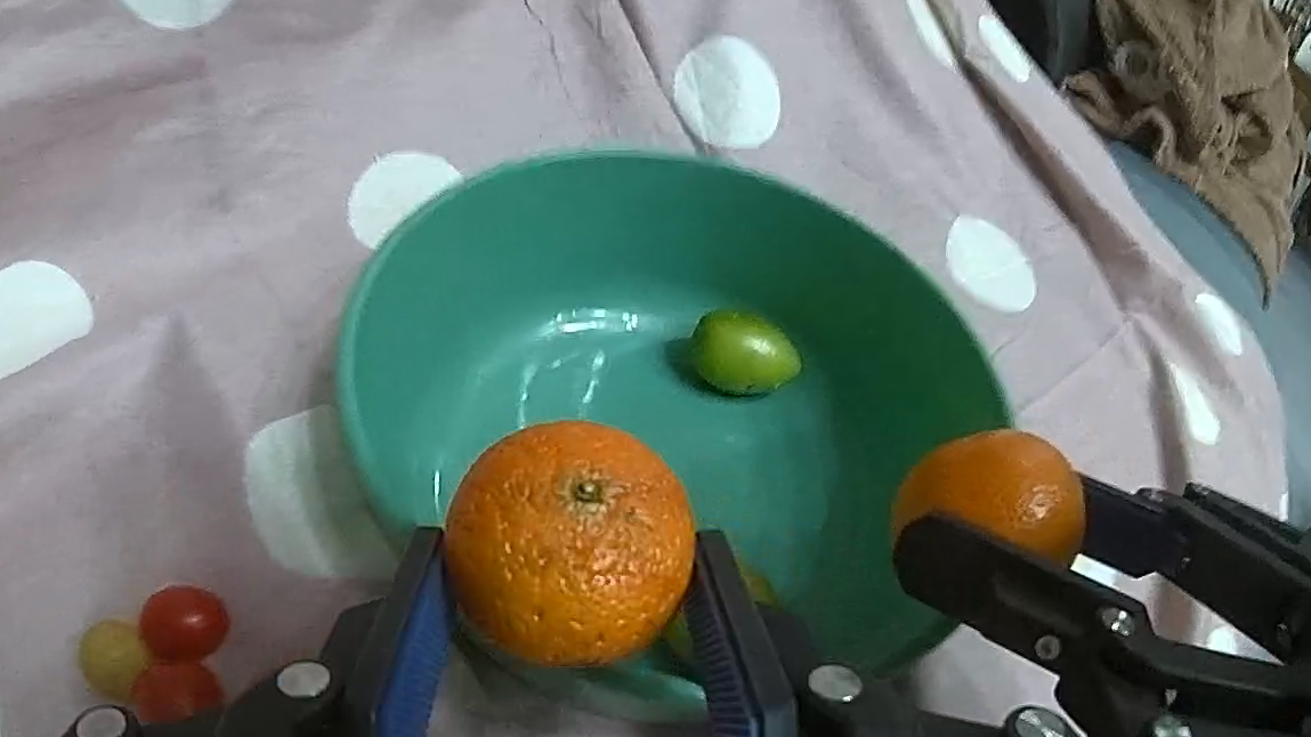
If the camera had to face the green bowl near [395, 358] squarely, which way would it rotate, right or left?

left

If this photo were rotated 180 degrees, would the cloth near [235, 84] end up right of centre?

yes

